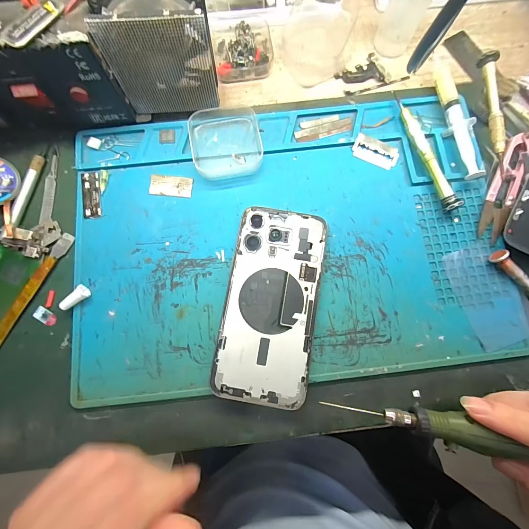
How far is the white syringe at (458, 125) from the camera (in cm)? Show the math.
Edge pixels: (445, 60), (467, 180)
Real span ≈ 11.3 cm
Apparent span = √((467 − 445)² + (180 − 60)²) = 122 px
Focal length ≈ 270 px
Distance from the camera = focal length × real span ÷ apparent span = 270 × 11.3 ÷ 122 = 25.0 cm
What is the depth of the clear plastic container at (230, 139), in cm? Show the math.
Edge pixels: (189, 144), (262, 145)
Real span ≈ 6.8 cm
Apparent span = √((262 − 189)² + (145 − 144)²) = 73 px
Distance from the camera = focal length × real span ÷ apparent span = 270 × 6.8 ÷ 73 = 25.2 cm
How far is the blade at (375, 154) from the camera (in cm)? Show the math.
Edge pixels: (353, 144), (397, 162)
Real span ≈ 4.5 cm
Apparent span = √((397 − 353)² + (162 − 144)²) = 48 px
Distance from the camera = focal length × real span ÷ apparent span = 270 × 4.5 ÷ 48 = 25.3 cm
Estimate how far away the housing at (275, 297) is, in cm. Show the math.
Edge pixels: (288, 211), (254, 404)
Real span ≈ 16.5 cm
Apparent span = √((288 − 254)² + (404 − 211)²) = 196 px
Distance from the camera = focal length × real span ÷ apparent span = 270 × 16.5 ÷ 196 = 22.7 cm
